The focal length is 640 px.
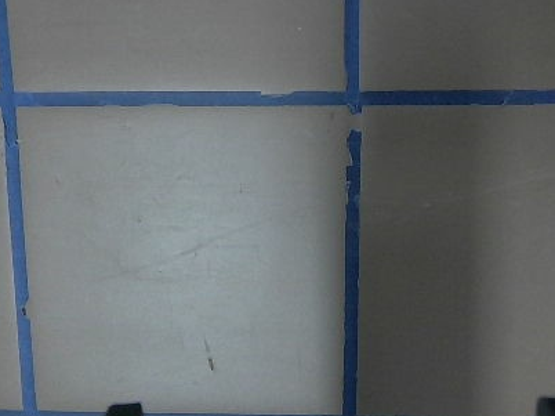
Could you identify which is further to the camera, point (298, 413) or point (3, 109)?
point (298, 413)

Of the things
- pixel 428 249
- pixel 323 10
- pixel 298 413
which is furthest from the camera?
pixel 298 413

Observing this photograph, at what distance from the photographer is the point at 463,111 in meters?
0.434

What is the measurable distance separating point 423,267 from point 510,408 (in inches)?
5.02

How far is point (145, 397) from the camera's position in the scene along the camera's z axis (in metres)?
0.491

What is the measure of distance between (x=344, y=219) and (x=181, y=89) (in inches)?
5.73

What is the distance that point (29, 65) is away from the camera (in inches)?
17.43

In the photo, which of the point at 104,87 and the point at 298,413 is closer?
the point at 104,87

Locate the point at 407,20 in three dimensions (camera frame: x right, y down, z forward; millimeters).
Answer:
(87, -126, 423)

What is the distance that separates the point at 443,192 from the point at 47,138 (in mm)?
281

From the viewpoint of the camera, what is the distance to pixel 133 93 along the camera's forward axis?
1.454 feet

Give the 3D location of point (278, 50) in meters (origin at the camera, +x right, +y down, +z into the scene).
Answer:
(0.000, -0.107, 0.432)

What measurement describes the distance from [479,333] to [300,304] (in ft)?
0.433

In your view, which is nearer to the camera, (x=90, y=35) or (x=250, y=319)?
(x=90, y=35)

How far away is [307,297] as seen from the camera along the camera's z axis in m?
0.468

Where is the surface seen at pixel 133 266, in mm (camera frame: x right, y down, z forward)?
(-105, 42, 470)

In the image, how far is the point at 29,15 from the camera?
435 mm

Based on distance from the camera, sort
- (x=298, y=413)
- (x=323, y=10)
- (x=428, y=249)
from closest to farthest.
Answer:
(x=323, y=10) → (x=428, y=249) → (x=298, y=413)

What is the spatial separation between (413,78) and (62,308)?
0.994ft

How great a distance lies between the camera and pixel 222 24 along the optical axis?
43.0cm

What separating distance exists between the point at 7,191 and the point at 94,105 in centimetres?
9.0

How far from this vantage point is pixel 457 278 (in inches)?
18.07

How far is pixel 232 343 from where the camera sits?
1.570 ft
